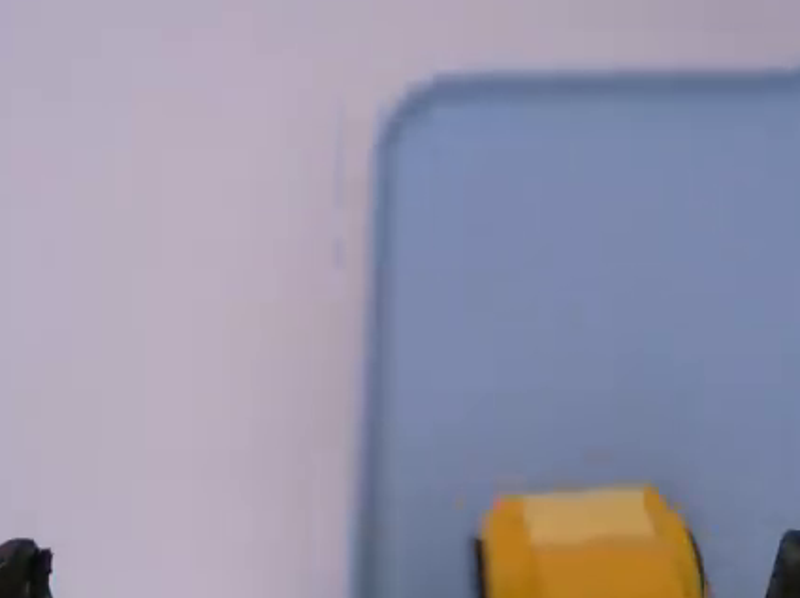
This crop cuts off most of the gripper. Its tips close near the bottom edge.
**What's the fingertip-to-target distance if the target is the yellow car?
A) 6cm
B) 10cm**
B

